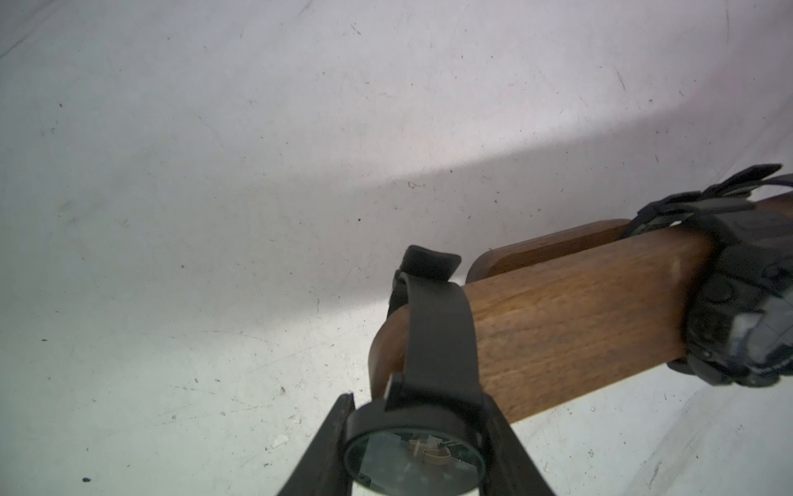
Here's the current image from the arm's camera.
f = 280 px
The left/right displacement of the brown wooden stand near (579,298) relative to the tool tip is 7.2cm right.
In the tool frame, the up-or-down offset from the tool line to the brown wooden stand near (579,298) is 1.8cm up.
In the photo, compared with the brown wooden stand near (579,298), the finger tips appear lower.
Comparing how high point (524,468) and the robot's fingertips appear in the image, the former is lower.
